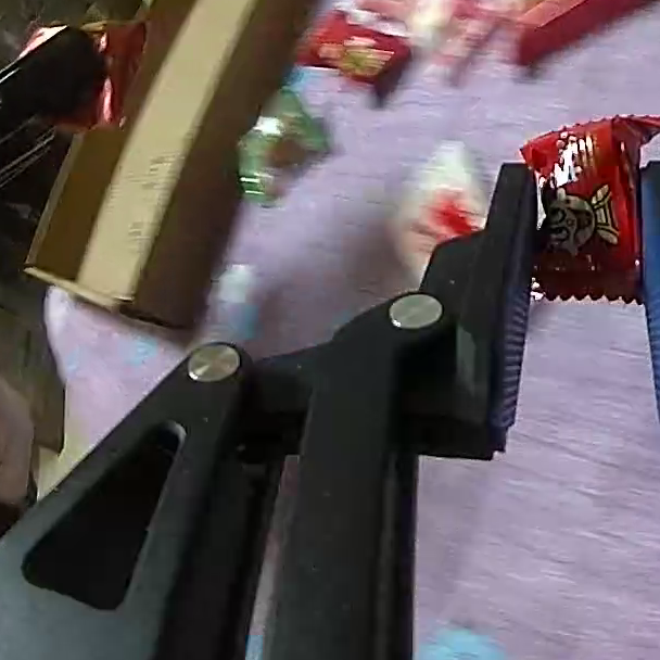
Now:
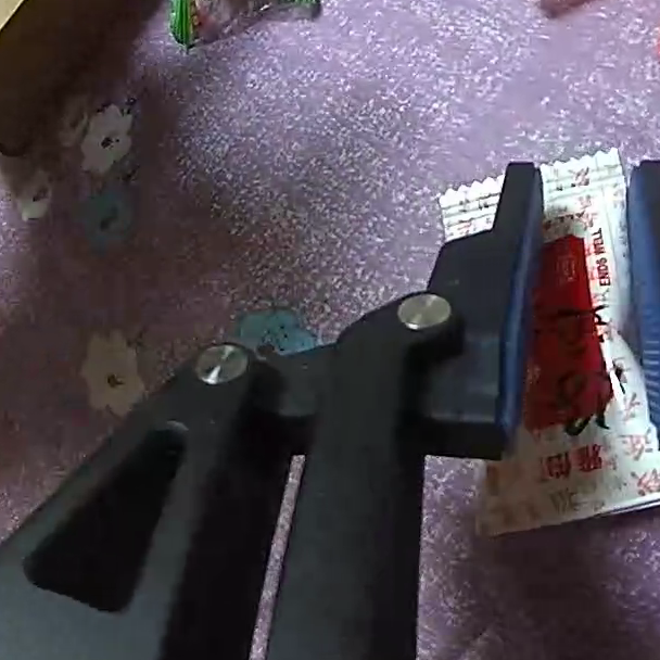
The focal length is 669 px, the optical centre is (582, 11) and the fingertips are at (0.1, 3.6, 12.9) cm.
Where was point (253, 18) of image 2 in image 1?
[300, 172]
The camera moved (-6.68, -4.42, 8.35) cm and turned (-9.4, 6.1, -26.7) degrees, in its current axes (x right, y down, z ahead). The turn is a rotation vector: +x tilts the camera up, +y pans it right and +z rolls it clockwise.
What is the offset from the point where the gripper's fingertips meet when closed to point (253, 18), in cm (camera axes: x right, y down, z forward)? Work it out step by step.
Same point in image 1: (300, 172)
Lens distortion: noticeable, but triangulation still works here
Corrected for the turn = (300, 172) rotated by (9.4, -6.1, 26.7) degrees = (198, -97)
Disparity in y = -97 - 18 = -115 px
Pixels from centre = -97 - 11 = -108 px
Depth = (focal length * move down - pixels from centre * move ahead) / disparity = (669 * (-4.42) - (-108) * 8.35) / (-115) = (-2956.98 - (-901.8)) / (-115) = -2055.18 / (-115) = 17.9 cm
Right of the camera ≈ -9.6 cm
Down from the camera ≈ 0.2 cm
Offset = (right, down, depth) - fingertips = (-9.6, 0.2, 17.9) - (0.1, 3.6, 12.9) = (-9.7, -3.4, 5.0) cm
Is that point where the fingertips would close? no
